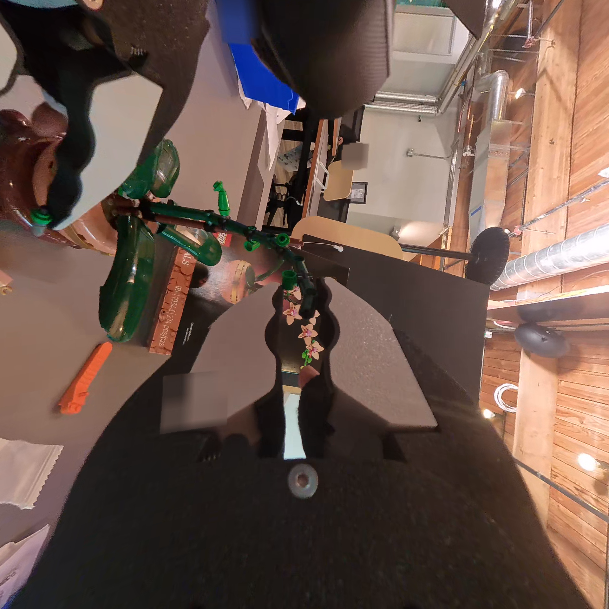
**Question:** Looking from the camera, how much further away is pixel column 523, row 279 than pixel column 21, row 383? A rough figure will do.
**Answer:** About 2.21 m further away.

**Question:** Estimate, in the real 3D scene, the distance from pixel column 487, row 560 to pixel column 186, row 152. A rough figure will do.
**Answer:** Roughly 0.45 m in a straight line.

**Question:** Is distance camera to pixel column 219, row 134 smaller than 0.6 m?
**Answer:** Yes

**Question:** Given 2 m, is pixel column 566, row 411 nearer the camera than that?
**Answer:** No

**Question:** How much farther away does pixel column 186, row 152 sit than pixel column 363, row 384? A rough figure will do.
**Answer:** By about 0.29 m.

